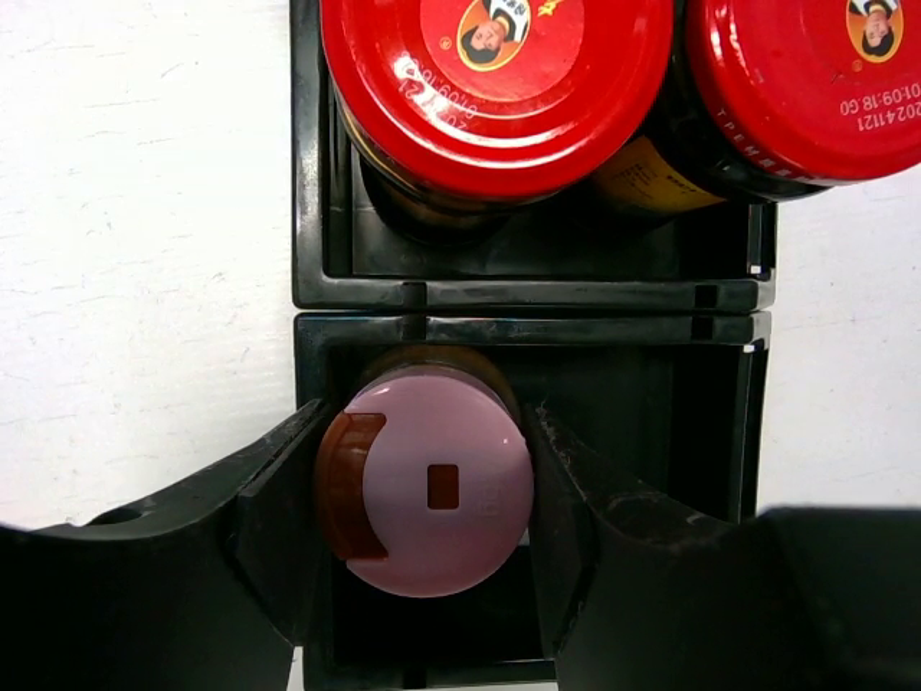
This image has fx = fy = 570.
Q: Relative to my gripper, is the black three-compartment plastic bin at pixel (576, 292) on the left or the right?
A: right
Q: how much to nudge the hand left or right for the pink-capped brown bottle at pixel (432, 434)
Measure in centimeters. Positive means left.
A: -0.2
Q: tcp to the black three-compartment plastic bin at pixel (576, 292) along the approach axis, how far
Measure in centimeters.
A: 3.8
